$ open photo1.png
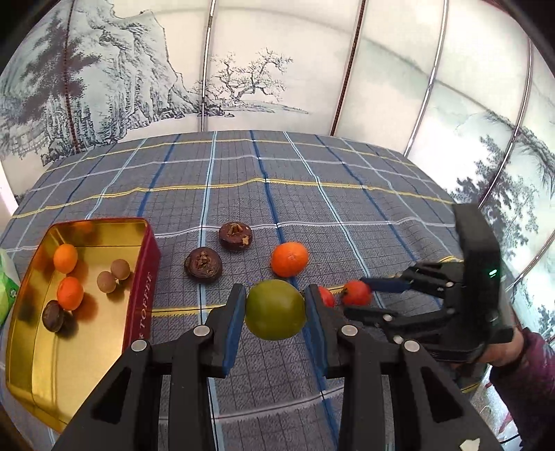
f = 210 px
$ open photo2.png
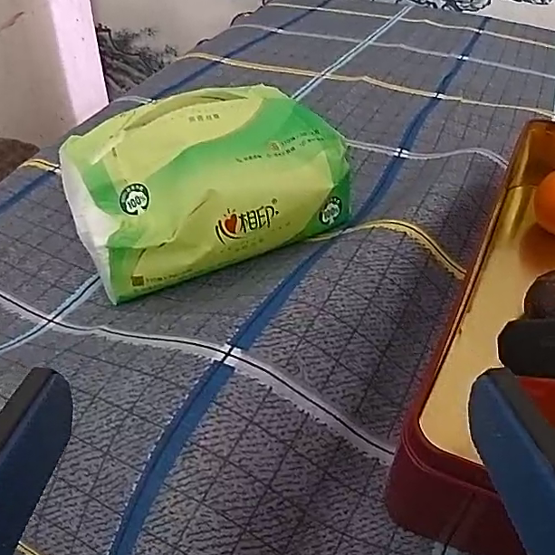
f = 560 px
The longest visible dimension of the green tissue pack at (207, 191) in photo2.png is 14.0 cm.
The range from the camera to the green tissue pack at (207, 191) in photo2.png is 25.4 cm.
